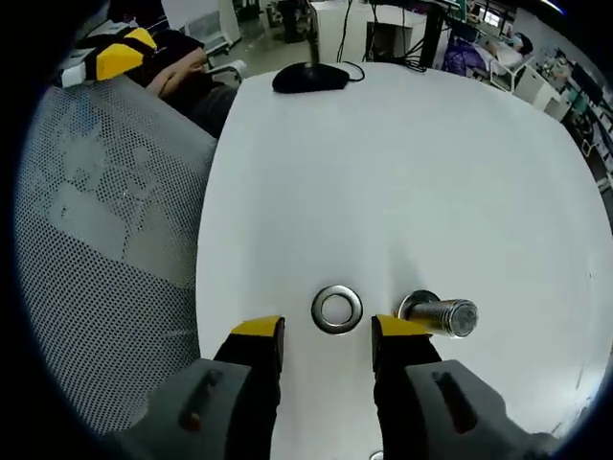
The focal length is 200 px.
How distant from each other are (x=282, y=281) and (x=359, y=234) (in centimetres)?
7.1

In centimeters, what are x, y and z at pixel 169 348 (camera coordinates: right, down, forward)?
(-15.1, 12.0, 13.2)

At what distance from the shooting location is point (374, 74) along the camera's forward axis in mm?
261

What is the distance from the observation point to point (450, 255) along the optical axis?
14.5cm

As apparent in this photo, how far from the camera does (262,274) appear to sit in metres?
0.153

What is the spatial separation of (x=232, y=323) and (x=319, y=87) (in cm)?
30.0

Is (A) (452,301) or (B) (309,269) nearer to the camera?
(A) (452,301)

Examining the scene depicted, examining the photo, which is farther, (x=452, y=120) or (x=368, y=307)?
(x=452, y=120)

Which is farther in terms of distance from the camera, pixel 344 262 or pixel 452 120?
pixel 452 120

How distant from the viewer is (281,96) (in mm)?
246

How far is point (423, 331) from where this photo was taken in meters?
0.081

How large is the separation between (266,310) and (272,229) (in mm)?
66

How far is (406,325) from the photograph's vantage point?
8.6 centimetres

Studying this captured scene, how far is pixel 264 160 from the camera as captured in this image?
0.646ft

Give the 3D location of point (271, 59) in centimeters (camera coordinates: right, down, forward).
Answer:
(-67.8, -235.6, 202.9)

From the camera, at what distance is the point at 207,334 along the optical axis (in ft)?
0.444

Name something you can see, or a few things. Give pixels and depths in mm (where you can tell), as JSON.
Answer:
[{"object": "chair", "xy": [105, 241]}, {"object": "washer", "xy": [337, 309], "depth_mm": 139}, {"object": "threaded stud", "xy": [441, 314], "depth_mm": 78}, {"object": "white worktop", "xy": [402, 172], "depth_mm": 178}]

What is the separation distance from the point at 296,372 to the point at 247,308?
0.207 ft
